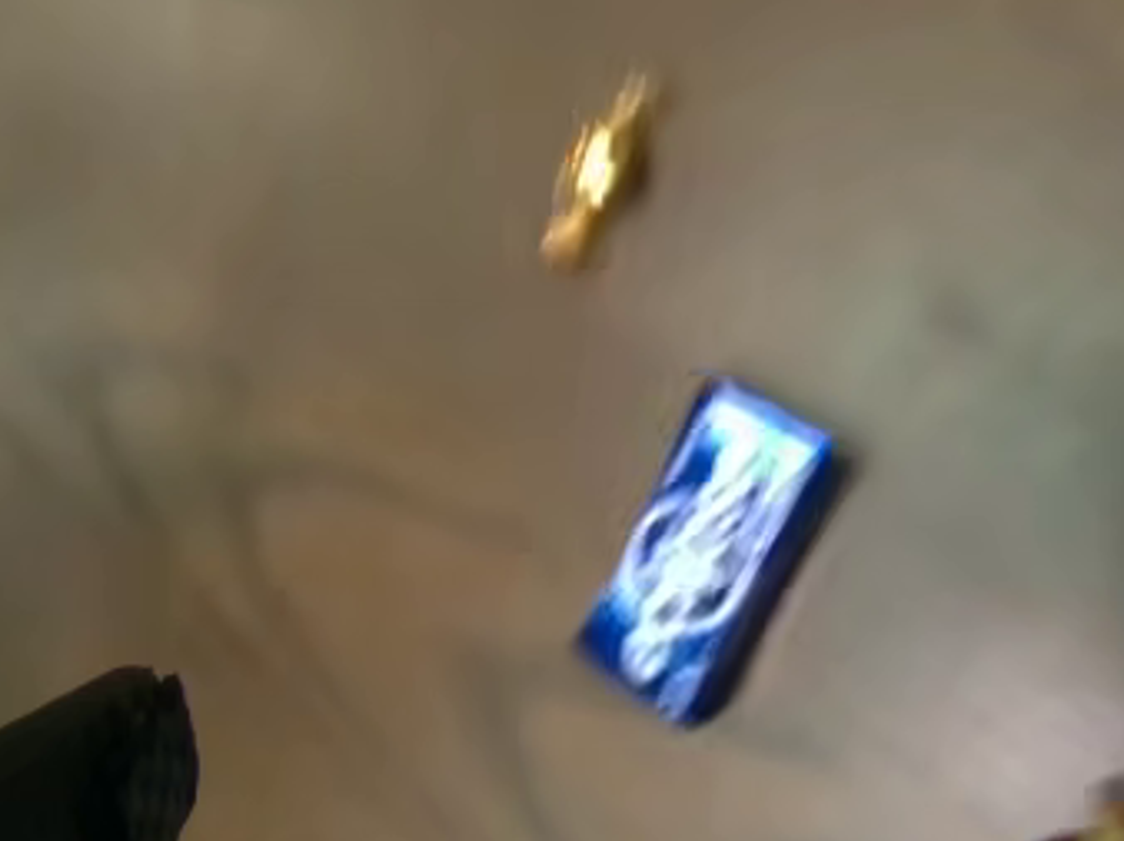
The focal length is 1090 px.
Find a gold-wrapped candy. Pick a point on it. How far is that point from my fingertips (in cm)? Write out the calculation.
Where the fingertips would meet: pixel (709, 681), depth ≈ 9.9 cm
Gold-wrapped candy: pixel (603, 164), depth ≈ 29.0 cm
Forward = object depth - fingertip depth = 29.0 - 9.9 = 19.1 cm
Right of the fingertips ≈ -2.8 cm
Down from the fingertips ≈ -7.9 cm
Straight-line distance = √(forward² + right² + down²) = √(19.1² + (-2.8)² + (-7.9)²) = 20.9 cm
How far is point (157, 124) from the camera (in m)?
0.38
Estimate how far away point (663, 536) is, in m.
0.26
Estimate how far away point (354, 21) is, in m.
0.35
